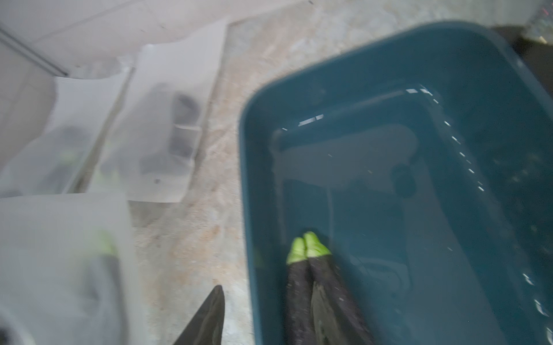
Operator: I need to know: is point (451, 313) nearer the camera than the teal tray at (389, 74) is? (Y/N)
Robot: Y.
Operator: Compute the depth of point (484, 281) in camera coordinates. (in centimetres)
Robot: ~17 centimetres.
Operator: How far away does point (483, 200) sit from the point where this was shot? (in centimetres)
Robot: ~19 centimetres.
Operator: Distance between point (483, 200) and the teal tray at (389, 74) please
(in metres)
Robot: ~0.15 metres.
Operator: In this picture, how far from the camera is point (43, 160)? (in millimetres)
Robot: ~390 millimetres.
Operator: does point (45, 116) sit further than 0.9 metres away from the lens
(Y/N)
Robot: N.
